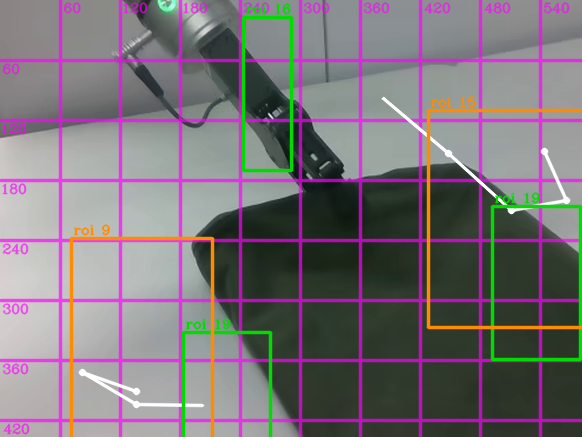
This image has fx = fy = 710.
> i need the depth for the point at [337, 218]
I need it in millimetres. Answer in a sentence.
In camera coordinates, the point at [337, 218] has a depth of 557 millimeters.
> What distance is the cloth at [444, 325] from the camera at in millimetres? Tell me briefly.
The cloth at [444, 325] is at a depth of 435 millimeters.
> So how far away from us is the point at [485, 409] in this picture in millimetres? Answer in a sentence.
From the viewpoint of this photo, the point at [485, 409] is 371 millimeters away.
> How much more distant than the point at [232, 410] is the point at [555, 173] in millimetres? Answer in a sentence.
Relative to the camera, the point at [555, 173] is deeper than the point at [232, 410] by 210 millimeters.
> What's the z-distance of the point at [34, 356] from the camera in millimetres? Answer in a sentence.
In camera coordinates, the point at [34, 356] has a depth of 446 millimeters.
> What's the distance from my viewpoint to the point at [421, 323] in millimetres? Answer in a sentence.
In camera coordinates, the point at [421, 323] has a depth of 440 millimeters.
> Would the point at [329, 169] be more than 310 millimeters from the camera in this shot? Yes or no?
yes
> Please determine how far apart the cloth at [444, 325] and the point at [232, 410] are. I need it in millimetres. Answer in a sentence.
The actual distance between the cloth at [444, 325] and the point at [232, 410] is close to 138 millimeters.
